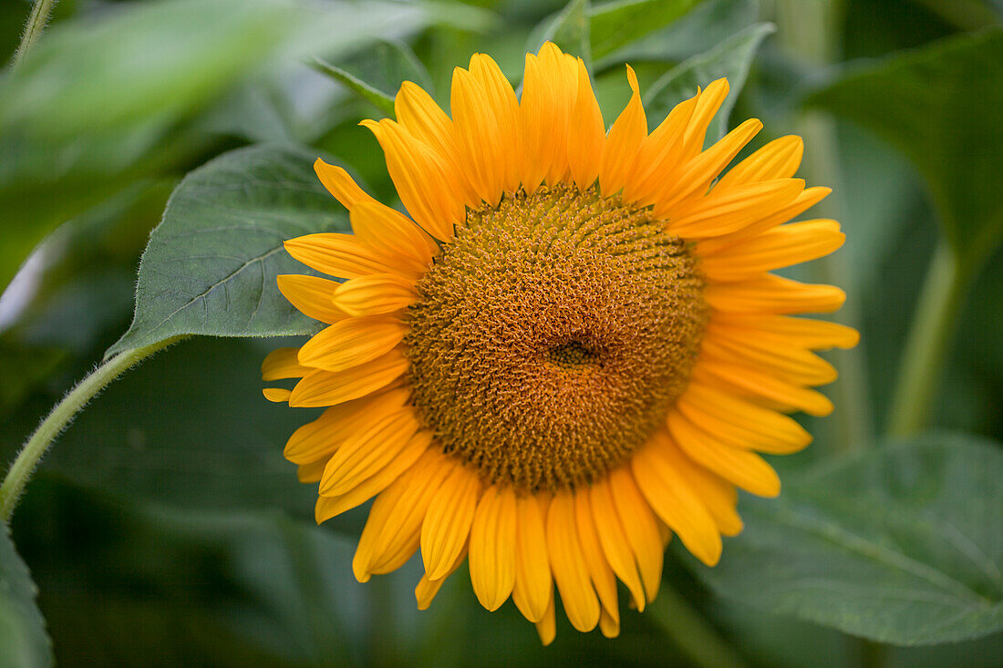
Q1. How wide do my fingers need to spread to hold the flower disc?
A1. It measures about 8.0cm.

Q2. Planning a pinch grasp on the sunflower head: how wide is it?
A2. About 16.0cm, judging by the image.

